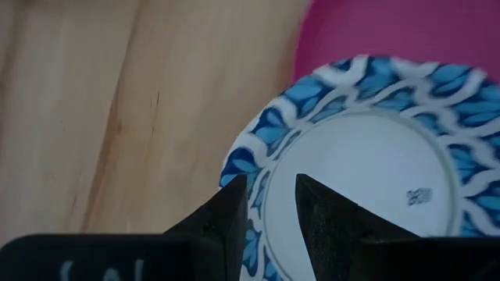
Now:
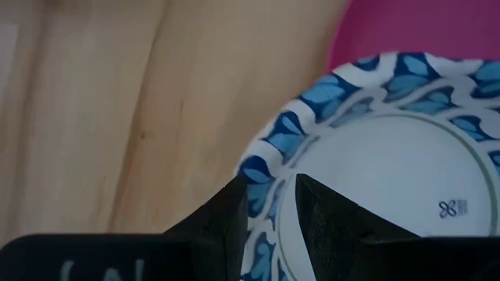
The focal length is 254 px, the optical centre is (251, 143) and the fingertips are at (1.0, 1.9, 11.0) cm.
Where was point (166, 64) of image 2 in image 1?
[142, 63]
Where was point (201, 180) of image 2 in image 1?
[177, 171]
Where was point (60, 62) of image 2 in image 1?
[34, 60]
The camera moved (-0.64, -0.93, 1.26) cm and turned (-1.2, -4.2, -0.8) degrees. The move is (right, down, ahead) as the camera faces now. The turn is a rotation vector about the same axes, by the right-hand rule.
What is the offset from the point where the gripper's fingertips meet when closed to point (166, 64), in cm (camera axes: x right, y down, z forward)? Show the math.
In image 1: (142, 63)
Lens distortion: small
With the camera's turn undone = (142, 63) rotated by (1.2, 4.2, 0.8) degrees = (164, 58)
Disparity in y = 58 - 64 = -6 px, too small to triangulate
Depth ~ 17.7 cm
Right of the camera = (x - centre x) * depth / focal length = (166 - 251) * 17.7 / 254 = -5.9 cm
Down from the camera = (y - centre y) * depth / focal length = (64 - 143) * 17.7 / 254 = -5.5 cm
Offset = (right, down, depth) - fingertips = (-5.9, -5.5, 17.7) - (1.0, 1.9, 11.0) = (-6.9, -7.4, 6.7) cm
Between the fingers? no
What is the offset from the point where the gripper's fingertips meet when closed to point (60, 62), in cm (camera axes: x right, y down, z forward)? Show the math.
In image 1: (34, 60)
Lens distortion: small
With the camera's turn undone = (34, 60) rotated by (1.2, 4.2, 0.8) degrees = (64, 56)
Disparity in y = 56 - 62 = -6 px, too small to triangulate
Depth ~ 17.6 cm
Right of the camera ~ -13.4 cm
Down from the camera ~ -5.7 cm
Offset = (right, down, depth) - fingertips = (-13.4, -5.7, 17.6) - (1.0, 1.9, 11.0) = (-14.4, -7.6, 6.6) cm
Between the fingers? no
